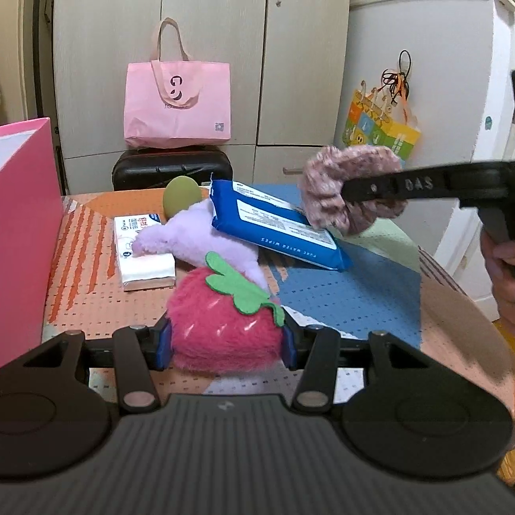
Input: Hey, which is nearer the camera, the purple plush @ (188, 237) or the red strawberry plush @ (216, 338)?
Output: red strawberry plush
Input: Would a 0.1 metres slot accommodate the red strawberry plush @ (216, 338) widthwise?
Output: Yes
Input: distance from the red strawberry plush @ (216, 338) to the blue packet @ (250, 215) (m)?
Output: 0.122
